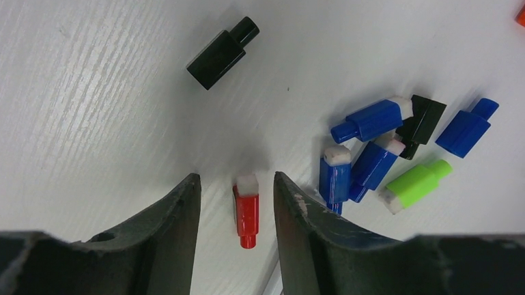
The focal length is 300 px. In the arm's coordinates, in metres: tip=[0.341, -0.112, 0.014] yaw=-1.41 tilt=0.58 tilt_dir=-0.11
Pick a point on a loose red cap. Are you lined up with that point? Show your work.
Loose red cap: pixel (246, 212)
Where the gripper would land: (235, 174)
Gap right in the image: about 0.004 m
Gap up in the image: about -0.017 m
Image right, in the arm's axes = (cos(yaw), sin(yaw)) = (cos(-1.41), sin(-1.41)) = (0.160, -0.987)
Image up, in the arm's axes = (-sin(yaw), cos(yaw)) = (0.987, 0.160)
Move = gap right * image right + gap up * image up = 0.004 * (0.160, -0.987) + (-0.017) * (0.987, 0.160) = (-0.016, -0.007) m
Goal = tip + move = (0.341, -0.112) + (-0.016, -0.007) = (0.325, -0.119) m
Distance to move = sqrt((-0.016)^2 + (-0.007)^2) = 0.017 m
Lined up (within 0.02 m)? 0.017 < 0.02, so yes
